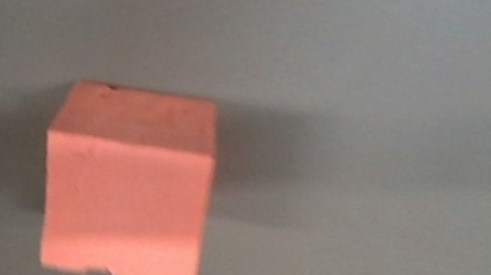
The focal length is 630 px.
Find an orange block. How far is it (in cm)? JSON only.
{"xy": [127, 189], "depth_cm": 24.0}
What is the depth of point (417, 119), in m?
0.278
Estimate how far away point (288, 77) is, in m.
0.275
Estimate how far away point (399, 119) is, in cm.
27.9
